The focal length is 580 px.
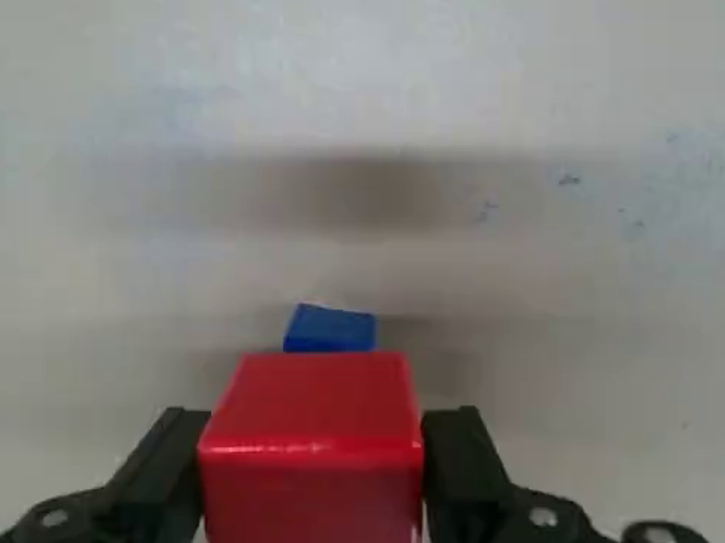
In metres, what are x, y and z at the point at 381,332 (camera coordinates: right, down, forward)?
(0.007, 0.024, 0.226)

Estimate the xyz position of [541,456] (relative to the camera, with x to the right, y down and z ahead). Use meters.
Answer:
(0.073, 0.075, 0.239)

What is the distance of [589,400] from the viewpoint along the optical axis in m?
0.23

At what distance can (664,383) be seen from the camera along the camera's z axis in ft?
0.76

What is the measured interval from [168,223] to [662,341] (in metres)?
0.20

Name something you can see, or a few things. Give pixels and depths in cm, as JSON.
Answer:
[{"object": "table", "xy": [355, 59], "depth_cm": 20.2}, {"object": "red wooden cube", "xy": [313, 483], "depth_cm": 12.0}, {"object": "blue wooden cube", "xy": [328, 328], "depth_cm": 21.0}]

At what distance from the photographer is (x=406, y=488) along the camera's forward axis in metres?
0.12

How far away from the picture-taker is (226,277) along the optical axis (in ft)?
0.73

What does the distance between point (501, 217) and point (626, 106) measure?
0.06 meters

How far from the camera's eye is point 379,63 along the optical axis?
20.2 centimetres

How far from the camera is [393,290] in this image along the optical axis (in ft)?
0.73

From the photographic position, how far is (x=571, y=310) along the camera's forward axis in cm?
22.4

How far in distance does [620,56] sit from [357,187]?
0.10 m

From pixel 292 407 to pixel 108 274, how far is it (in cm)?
12.3

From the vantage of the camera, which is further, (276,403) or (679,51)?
(679,51)

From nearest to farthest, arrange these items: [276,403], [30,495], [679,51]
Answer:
[276,403] → [679,51] → [30,495]

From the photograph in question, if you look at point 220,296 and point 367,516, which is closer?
point 367,516

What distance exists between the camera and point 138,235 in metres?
0.22
